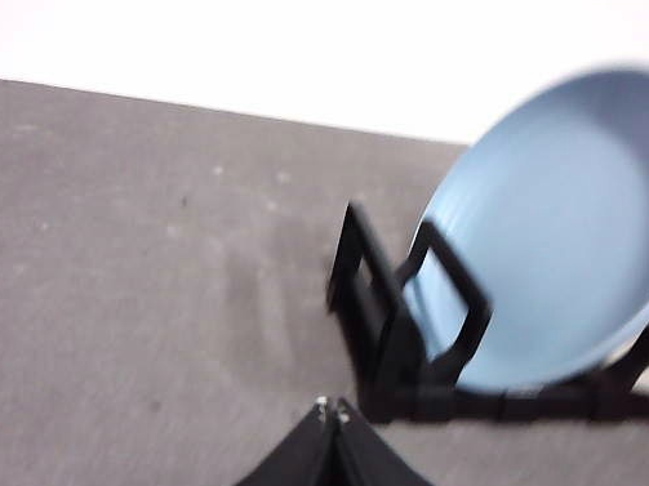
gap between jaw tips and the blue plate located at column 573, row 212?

approximately 11.0 inches

